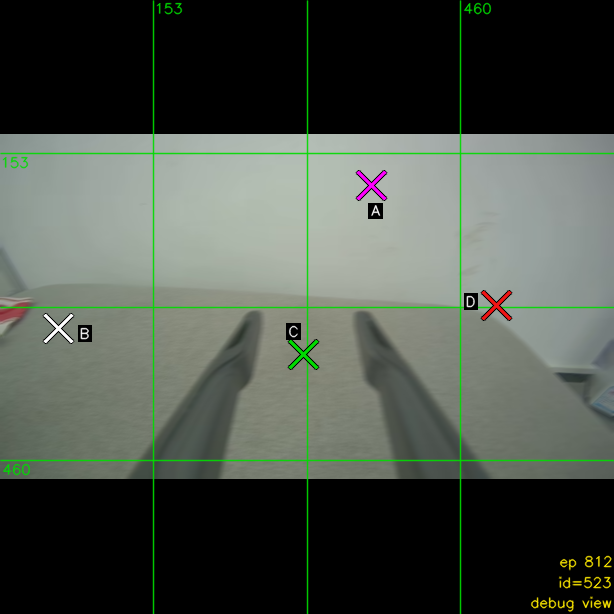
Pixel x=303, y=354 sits 32.6 cm from the camera.
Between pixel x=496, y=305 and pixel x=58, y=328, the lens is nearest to pixel x=58, y=328.
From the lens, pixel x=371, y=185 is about 52.6 cm away.
